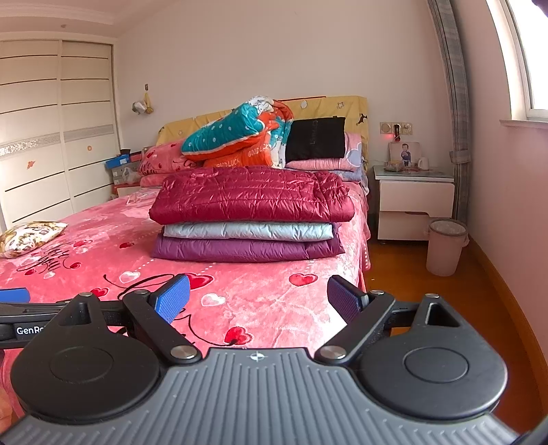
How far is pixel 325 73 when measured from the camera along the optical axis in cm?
156.3

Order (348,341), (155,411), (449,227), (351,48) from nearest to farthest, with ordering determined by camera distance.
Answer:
(155,411) → (348,341) → (449,227) → (351,48)

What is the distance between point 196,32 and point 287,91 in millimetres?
1119

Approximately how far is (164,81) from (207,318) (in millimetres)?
2474

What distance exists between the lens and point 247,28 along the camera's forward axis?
1.613m

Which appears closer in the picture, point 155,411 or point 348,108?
point 155,411

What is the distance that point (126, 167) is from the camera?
2.352 m

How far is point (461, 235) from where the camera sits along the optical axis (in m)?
1.052

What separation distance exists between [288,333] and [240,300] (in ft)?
0.410

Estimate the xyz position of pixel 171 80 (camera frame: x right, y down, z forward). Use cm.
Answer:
(-95.5, -141.5, 205.6)

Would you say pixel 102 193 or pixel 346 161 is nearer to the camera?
pixel 346 161

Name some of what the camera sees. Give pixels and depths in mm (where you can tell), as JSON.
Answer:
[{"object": "pinkish waste bin", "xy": [445, 246], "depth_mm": 1088}, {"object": "crimson quilted jacket", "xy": [250, 195]}, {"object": "purple jacket", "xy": [247, 250]}, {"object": "black cushion", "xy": [315, 139], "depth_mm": 1438}, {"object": "white nightstand", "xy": [411, 202], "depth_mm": 1343}, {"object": "pale blue jacket", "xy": [247, 231]}]

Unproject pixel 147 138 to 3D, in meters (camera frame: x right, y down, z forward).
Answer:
(-1.322, -0.952, 2.418)

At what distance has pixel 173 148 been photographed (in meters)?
1.765

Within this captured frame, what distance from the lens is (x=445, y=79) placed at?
120.0 centimetres

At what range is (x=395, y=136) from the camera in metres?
1.536

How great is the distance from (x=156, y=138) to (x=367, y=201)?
212.5 centimetres

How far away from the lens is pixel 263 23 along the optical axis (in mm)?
1552
